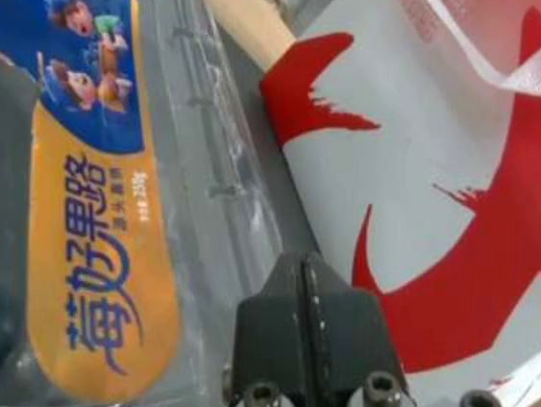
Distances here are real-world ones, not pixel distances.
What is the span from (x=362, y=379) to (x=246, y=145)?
0.282 meters

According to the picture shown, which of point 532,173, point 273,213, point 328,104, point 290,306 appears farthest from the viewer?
point 328,104

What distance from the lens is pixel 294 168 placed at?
0.428 metres

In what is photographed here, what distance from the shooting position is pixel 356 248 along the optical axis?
0.364 m

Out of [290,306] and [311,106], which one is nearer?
[290,306]

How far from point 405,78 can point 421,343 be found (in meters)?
0.149

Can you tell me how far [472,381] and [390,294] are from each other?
2.74 inches

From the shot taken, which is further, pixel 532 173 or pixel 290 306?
pixel 532 173

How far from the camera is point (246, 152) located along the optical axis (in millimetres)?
369

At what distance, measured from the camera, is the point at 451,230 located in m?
0.324

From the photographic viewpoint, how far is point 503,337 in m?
0.297

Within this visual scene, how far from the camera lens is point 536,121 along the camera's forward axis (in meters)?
0.302

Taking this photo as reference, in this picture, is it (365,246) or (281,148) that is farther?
(281,148)

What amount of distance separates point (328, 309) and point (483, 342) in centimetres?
22.2

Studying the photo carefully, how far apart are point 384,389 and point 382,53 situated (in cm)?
31.5

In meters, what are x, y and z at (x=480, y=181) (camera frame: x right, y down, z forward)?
(0.141, -0.011, 0.317)

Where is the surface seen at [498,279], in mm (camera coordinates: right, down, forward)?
(148, 37, 303)

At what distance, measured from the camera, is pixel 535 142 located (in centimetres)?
30.1

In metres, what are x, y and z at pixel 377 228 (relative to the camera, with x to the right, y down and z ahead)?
(0.081, 0.015, 0.356)

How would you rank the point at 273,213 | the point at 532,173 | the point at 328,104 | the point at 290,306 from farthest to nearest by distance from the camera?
the point at 328,104
the point at 273,213
the point at 532,173
the point at 290,306

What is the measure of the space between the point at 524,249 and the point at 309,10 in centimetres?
315.9

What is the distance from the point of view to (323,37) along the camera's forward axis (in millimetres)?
431

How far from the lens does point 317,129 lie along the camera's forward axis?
411 millimetres
